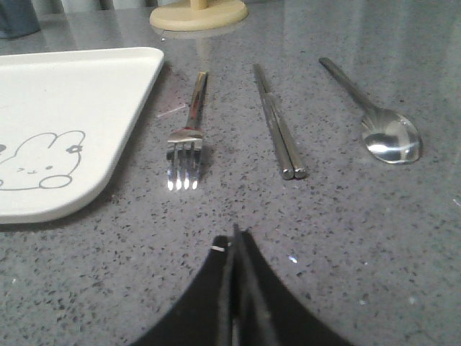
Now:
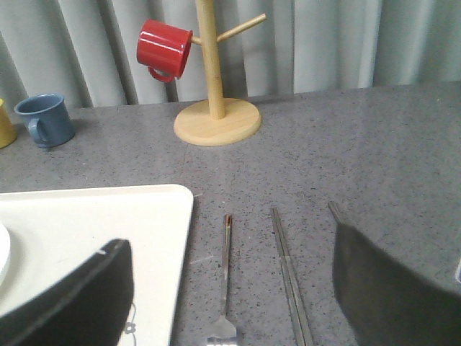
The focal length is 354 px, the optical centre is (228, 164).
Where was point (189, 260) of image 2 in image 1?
[154, 102]
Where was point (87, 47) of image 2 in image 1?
out of view
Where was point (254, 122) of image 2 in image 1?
[239, 10]
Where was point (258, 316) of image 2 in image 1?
[232, 137]
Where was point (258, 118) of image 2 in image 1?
[243, 8]
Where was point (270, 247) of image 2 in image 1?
[250, 91]
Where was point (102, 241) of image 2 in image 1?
[55, 92]
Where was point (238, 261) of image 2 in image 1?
[212, 102]
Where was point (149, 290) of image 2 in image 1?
[104, 124]
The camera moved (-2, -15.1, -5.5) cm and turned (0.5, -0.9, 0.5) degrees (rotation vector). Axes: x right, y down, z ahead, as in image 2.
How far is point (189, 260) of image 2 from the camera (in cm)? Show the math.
Same point in image 1: (154, 102)
Lens distortion: small
Corrected for the turn = (154, 102) rotated by (-0.5, 0.9, -0.5) degrees = (159, 106)
Disparity in y = 106 - 260 = -154 px
Pixels from centre = 106 - 164 = -58 px
Depth = (focal length * move down - pixels from centre * move ahead) / disparity = (354 * (-15.1) - (-58) * (-5.5)) / (-154) = (-5345.4 - 319) / (-154) = -5664.4 / (-154) = 36.8 cm
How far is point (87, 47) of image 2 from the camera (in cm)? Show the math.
Same point in image 1: out of view, so can't triangulate
Depth by eye ~ 63.9 cm
